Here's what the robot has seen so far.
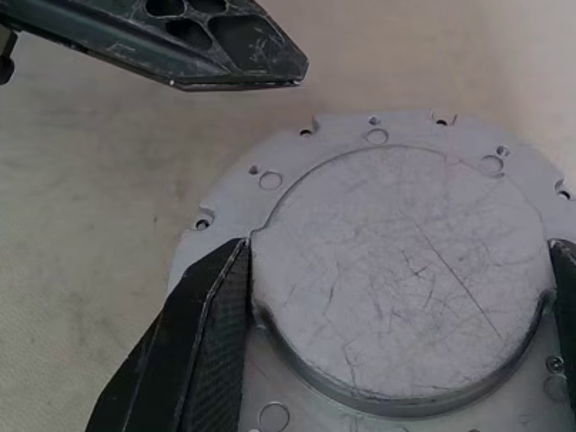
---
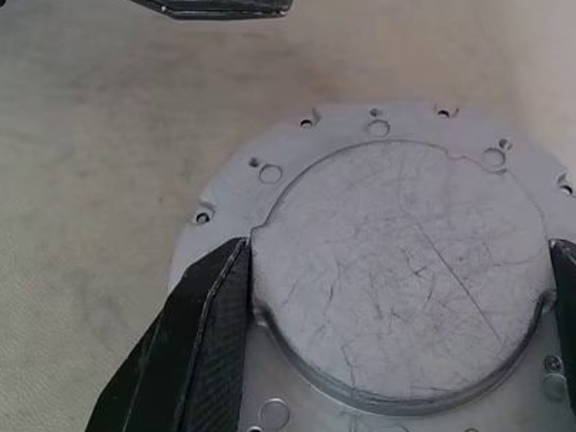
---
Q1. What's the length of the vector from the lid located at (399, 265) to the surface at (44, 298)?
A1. 97 millimeters.

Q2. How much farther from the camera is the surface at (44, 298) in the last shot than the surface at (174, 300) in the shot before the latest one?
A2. 64 millimeters.

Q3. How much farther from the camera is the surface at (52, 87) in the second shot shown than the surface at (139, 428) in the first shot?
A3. 116 millimeters.

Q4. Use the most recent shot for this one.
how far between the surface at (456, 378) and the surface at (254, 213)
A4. 47 millimeters.

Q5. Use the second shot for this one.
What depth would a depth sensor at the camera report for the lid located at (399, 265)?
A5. 97 millimeters.

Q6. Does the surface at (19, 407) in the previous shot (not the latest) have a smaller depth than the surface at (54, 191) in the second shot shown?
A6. Yes.

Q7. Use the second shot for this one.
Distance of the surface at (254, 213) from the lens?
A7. 109 millimeters.

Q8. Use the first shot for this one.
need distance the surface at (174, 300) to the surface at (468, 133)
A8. 70 millimeters.

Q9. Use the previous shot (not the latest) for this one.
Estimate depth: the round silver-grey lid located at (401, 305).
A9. 94 millimeters.

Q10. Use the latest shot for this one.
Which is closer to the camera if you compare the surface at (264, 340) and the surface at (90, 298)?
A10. The surface at (264, 340).

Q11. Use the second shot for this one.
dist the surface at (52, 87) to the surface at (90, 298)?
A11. 76 millimeters.

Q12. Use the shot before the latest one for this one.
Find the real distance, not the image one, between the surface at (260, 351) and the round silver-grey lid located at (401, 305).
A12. 26 millimeters.

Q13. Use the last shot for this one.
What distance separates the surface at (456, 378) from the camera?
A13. 87 millimeters.

